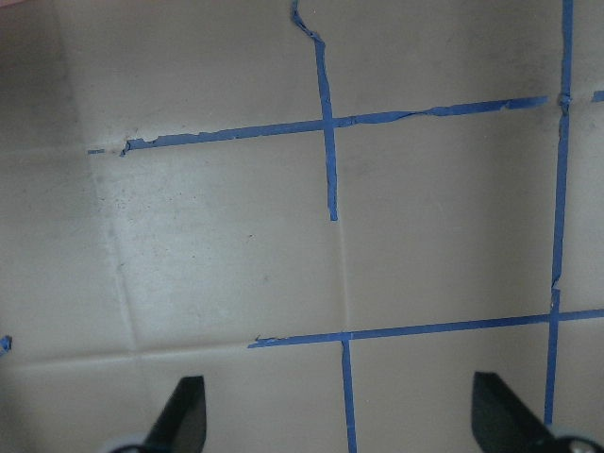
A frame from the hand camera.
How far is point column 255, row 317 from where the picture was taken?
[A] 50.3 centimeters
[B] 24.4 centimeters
A
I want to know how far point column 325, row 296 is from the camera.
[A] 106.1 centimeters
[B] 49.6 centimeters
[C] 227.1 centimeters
B
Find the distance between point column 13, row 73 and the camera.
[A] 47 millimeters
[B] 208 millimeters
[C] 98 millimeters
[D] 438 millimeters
D
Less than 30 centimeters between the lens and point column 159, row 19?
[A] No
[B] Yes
A
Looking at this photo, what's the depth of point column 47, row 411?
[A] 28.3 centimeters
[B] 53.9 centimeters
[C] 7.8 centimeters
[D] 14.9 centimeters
B
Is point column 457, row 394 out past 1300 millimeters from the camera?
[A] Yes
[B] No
B
